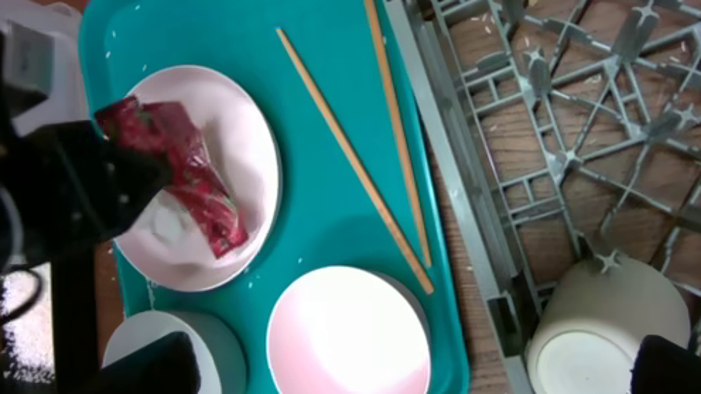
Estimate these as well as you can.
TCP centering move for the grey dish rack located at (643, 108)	140 mm to the right / 2 mm up
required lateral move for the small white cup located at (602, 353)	right
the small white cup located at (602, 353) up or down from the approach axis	down
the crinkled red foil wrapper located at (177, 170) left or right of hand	left
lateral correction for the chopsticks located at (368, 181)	left
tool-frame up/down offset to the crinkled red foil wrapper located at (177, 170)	56 mm down
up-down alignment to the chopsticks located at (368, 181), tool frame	65 mm down
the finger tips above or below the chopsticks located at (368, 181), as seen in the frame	below
